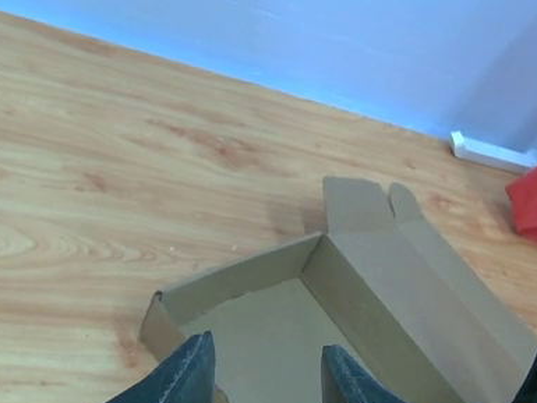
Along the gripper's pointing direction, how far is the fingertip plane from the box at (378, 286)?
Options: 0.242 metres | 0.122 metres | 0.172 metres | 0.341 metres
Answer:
0.242 metres
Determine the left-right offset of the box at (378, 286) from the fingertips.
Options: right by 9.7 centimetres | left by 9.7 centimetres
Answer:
right by 9.7 centimetres
